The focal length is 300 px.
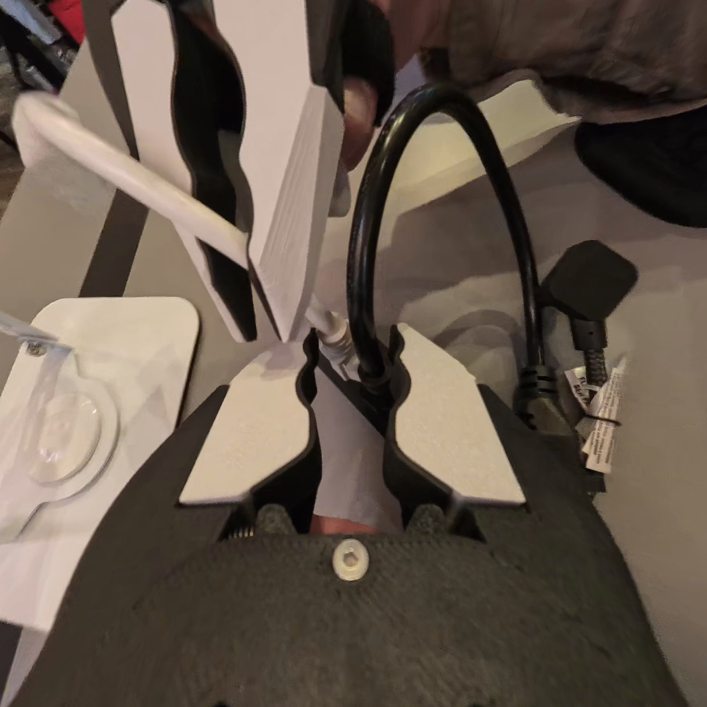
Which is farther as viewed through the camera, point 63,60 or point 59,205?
point 63,60

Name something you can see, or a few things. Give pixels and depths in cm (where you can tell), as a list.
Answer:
- black cord (359, 214)
- black adapter (593, 271): 14.8 cm
- white plug (336, 340): 12.4 cm

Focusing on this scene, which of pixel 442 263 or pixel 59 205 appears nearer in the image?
pixel 442 263

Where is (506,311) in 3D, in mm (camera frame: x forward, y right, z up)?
(193, 99, 27)

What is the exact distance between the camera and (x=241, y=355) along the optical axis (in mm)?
218

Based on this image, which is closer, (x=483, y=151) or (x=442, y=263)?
(x=483, y=151)

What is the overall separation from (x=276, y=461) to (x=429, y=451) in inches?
1.43

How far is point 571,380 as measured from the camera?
0.168 metres

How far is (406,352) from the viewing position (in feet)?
0.347

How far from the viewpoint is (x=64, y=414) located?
0.217 metres

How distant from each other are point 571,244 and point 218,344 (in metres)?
0.257

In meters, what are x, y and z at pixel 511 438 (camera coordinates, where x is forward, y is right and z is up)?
(0.074, 0.040, -0.021)

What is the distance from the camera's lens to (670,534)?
0.146 metres

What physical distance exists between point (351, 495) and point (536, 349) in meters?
0.135

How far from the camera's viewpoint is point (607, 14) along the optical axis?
137 mm

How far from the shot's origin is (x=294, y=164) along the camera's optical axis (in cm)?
7.4

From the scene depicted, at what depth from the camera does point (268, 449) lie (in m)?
0.072

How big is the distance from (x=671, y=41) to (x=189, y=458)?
0.891ft
